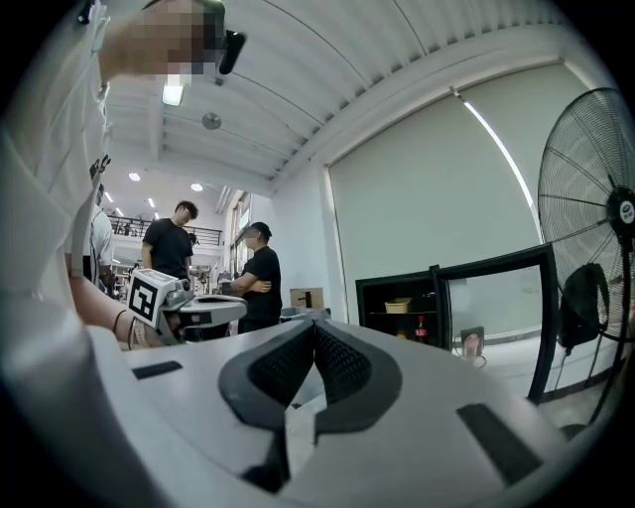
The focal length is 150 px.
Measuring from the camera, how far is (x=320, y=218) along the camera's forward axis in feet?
5.420

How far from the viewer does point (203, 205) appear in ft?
19.402

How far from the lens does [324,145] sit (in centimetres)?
173.2

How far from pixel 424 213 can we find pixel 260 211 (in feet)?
9.391

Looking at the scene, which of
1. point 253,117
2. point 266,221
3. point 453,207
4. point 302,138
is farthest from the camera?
point 266,221

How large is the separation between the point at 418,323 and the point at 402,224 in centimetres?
88.4

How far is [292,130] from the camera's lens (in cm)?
167.4

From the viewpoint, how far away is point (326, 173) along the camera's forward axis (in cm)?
191.2

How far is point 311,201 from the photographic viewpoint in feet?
5.933

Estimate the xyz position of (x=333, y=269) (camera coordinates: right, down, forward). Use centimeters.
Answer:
(17.4, 20.0, 156.1)

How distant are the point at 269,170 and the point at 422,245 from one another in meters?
2.511

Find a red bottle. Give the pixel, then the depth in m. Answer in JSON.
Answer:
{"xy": [419, 327], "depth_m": 0.611}

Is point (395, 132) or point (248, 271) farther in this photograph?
point (395, 132)

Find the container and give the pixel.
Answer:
(397, 304)

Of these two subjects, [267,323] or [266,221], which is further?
[266,221]

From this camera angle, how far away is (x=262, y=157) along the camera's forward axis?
6.775ft

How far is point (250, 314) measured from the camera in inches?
39.21

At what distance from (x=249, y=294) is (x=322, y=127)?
6.869 ft

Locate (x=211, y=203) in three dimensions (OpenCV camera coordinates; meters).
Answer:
(-5.095, -2.251, 6.182)
